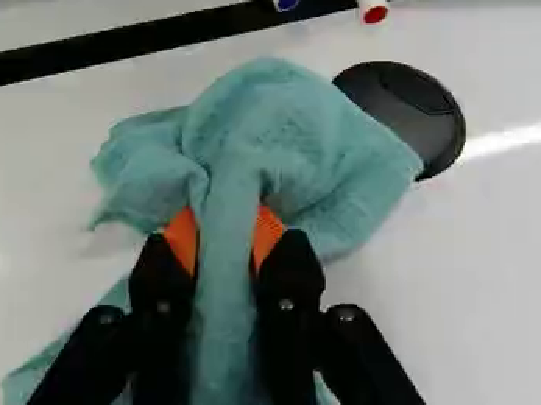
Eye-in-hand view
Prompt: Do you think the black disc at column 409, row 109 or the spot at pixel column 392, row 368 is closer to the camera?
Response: spot at pixel column 392, row 368

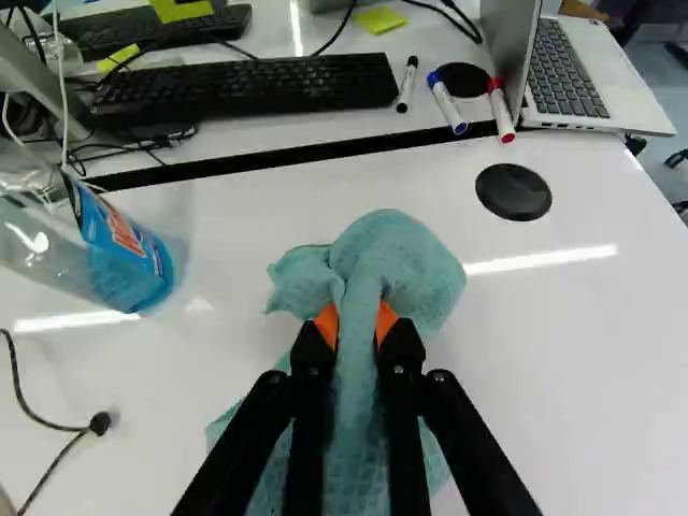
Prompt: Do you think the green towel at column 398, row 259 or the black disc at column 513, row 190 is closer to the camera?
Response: green towel

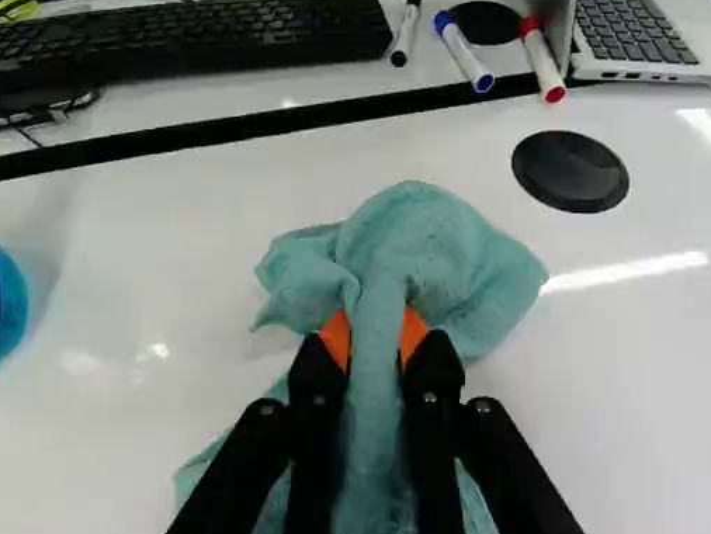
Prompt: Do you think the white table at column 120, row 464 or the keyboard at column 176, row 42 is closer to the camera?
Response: white table

